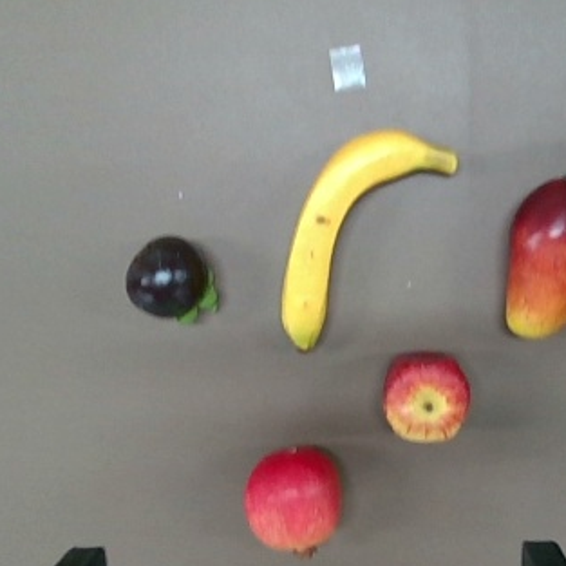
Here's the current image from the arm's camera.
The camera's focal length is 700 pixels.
(1) If the arm must stay on the far side of the fruit @ (x=557, y=219) from the banana, which side of the fruit @ (x=557, y=219) should it be on, right or left?
Solution: right
(2) If something were placed exactly halfway between the fruit @ (x=557, y=219) and the banana, would it appear to the right of the fruit @ (x=557, y=219)?
Solution: no
